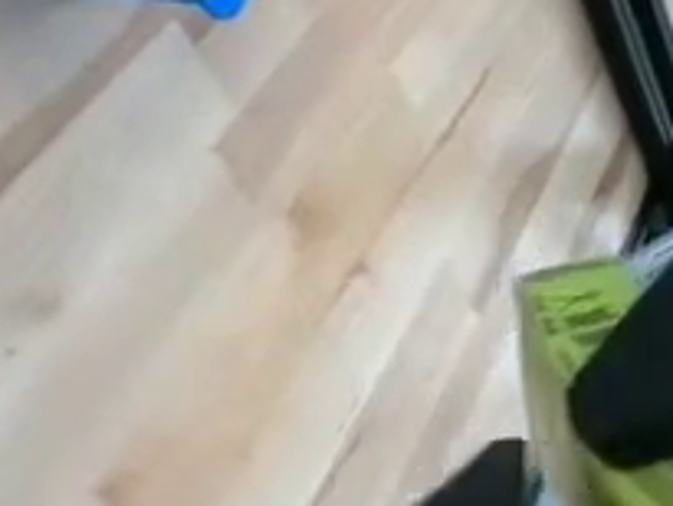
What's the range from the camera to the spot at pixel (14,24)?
0.352 m
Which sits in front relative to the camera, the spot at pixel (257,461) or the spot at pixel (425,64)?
the spot at pixel (257,461)
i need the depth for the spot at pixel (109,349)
0.373 m
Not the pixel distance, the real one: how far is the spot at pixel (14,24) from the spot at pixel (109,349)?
0.106 m
